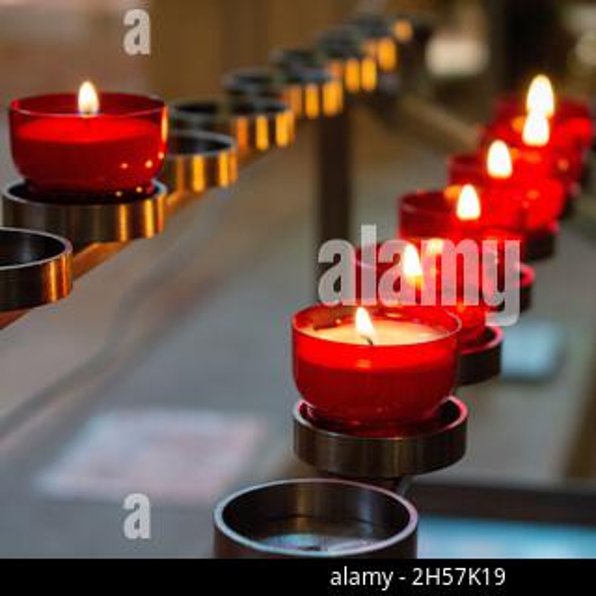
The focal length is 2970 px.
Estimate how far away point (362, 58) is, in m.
1.73
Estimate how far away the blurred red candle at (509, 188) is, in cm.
132.6
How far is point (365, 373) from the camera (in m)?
1.06
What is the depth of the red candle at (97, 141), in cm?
118.9
